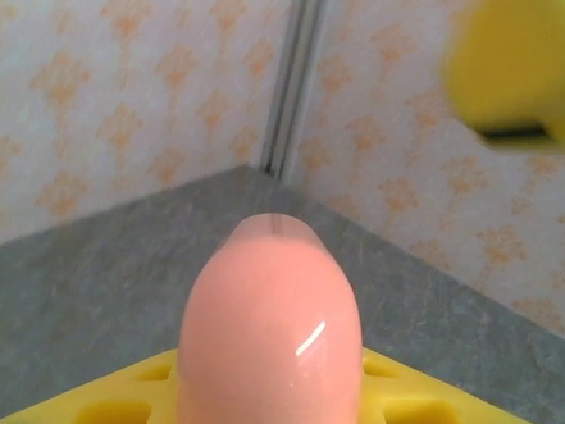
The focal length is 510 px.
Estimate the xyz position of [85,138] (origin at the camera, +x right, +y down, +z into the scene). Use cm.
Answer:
(-20.4, -7.6, 50.8)

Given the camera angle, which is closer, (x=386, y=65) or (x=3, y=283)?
(x=3, y=283)

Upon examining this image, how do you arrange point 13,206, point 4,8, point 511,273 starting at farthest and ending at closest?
point 511,273, point 13,206, point 4,8

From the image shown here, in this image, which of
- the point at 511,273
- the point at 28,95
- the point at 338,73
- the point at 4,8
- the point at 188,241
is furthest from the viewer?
the point at 338,73

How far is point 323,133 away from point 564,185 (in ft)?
1.023

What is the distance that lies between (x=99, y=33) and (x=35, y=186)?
0.533 ft

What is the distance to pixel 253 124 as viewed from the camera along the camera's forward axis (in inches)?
28.53

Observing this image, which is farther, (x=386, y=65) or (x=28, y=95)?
(x=386, y=65)

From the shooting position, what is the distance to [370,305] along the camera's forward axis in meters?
0.525

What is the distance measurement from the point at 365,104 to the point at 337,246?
203 millimetres

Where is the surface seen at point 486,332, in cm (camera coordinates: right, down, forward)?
(20.7, 12.2, 52.9)

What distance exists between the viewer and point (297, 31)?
674 mm

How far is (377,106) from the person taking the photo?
2.189 ft

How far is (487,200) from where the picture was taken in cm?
61.6

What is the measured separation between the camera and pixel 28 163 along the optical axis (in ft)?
1.540

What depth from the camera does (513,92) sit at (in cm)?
9.7

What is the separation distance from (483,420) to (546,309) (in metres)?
0.624

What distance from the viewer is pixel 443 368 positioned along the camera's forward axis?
1.545 ft

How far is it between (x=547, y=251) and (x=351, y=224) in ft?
0.741

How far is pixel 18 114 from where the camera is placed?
43.8 cm

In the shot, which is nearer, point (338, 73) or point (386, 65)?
point (386, 65)

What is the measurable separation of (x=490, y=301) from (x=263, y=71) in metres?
0.405

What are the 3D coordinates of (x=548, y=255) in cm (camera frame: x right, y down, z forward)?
(30.4, 4.9, 59.2)
